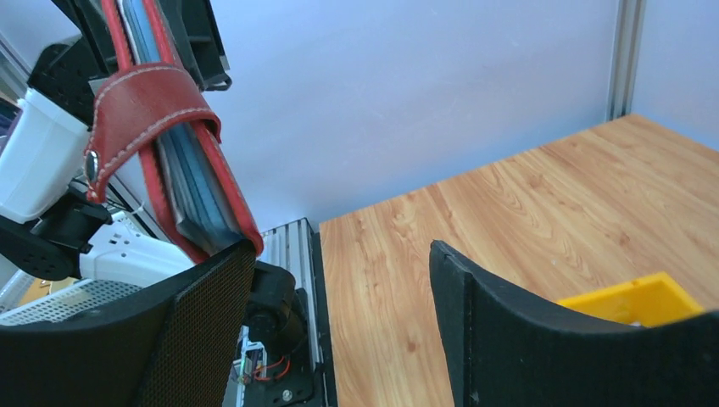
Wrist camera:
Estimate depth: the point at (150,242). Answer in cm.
46.3 cm

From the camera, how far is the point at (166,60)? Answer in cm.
11.9 cm

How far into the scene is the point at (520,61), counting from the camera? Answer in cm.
69.8 cm

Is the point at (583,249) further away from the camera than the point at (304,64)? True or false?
false

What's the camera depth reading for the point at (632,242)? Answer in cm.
52.4 cm

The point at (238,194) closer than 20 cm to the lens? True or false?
true

